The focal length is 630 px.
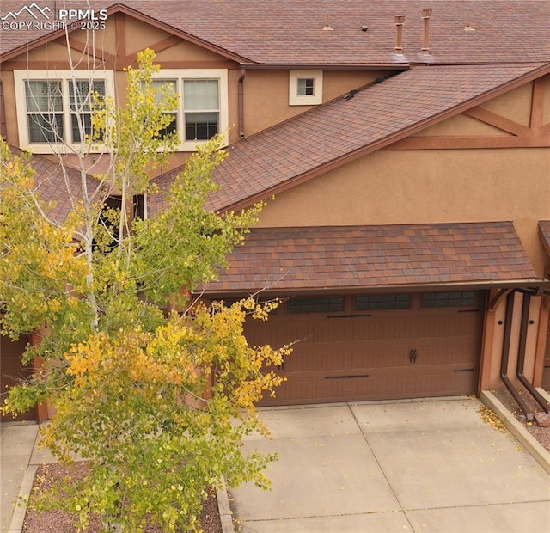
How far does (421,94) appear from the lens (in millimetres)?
12219

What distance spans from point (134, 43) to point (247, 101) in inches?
111

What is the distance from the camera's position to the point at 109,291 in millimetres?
6711

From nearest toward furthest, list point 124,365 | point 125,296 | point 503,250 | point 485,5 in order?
1. point 124,365
2. point 125,296
3. point 503,250
4. point 485,5

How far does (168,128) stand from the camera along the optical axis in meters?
15.4

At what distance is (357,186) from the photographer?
1059 cm

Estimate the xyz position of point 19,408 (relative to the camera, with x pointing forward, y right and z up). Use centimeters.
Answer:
(638, -257, -143)

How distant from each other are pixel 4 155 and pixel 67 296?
6.09 feet

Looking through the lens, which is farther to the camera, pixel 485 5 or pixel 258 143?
pixel 485 5

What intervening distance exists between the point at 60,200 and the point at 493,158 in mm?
8013

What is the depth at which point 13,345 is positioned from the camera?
1056 cm

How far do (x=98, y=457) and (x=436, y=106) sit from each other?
7921 mm

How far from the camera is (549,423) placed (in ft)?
35.6

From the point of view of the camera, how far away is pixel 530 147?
10.8 meters

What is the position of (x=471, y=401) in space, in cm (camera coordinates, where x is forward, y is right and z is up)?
(1186, 367, -252)

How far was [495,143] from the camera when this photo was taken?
10734 millimetres

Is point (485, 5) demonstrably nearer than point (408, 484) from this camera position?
No

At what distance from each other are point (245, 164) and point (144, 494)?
315 inches

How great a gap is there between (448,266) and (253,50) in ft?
25.2

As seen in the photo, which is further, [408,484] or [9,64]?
[9,64]

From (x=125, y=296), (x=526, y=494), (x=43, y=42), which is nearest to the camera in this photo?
(x=125, y=296)

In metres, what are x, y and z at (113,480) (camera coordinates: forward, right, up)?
(5.77, -1.47, -1.95)

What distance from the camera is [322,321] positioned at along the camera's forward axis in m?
11.3
